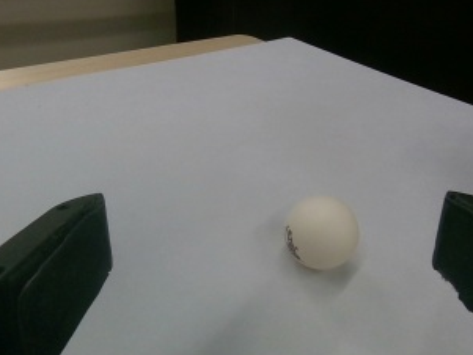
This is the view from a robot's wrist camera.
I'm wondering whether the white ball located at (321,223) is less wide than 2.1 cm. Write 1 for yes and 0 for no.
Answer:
0
